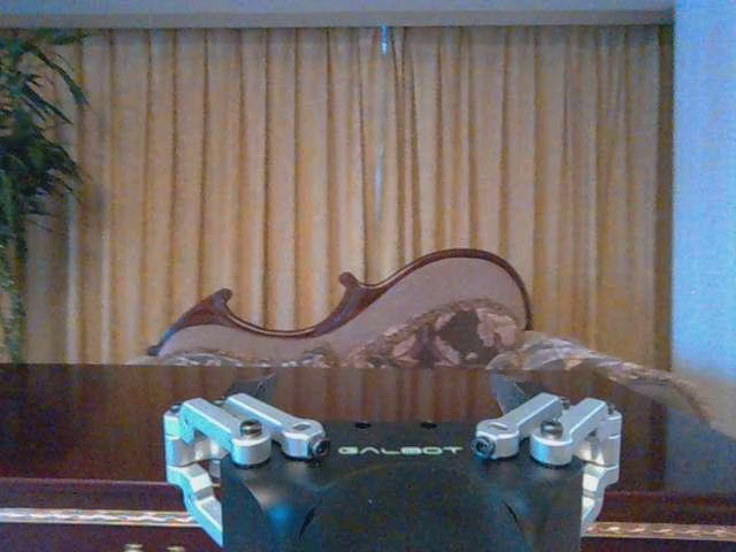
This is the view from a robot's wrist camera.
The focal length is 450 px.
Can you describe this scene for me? A black and silver robot gripper is in front of a dark, shiny wooden surface. Beyond it is a seat with a curved wooden trim and floral upholstery, set against long golden-beige curtains. A leafy green plant stands on the left.
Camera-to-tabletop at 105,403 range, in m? 0.62 m
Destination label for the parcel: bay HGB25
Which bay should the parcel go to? The parcel should go to bay HGB25.
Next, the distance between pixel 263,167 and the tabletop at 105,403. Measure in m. 2.09 m
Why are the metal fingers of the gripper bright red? They're not red; they're silver.
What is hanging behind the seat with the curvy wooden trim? Long pleated curtains are hanging behind the seat.
